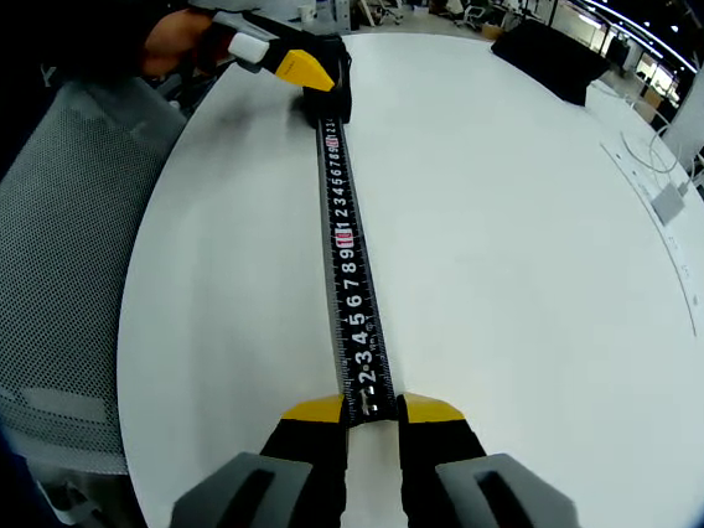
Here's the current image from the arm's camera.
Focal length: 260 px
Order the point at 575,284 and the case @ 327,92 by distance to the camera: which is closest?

The point at 575,284, I think.

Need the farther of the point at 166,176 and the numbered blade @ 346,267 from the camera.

It would be the point at 166,176.

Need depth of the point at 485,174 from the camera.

It's about 18.8 cm away.

